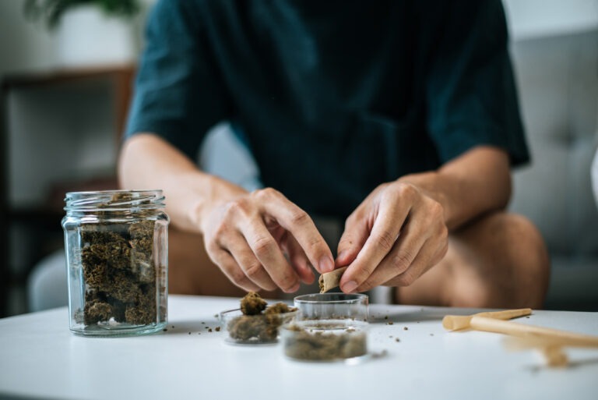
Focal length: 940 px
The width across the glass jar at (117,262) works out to 9 centimetres.
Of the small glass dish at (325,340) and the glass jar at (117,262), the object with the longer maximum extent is the glass jar.
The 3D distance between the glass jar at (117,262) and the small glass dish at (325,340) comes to 20 centimetres.
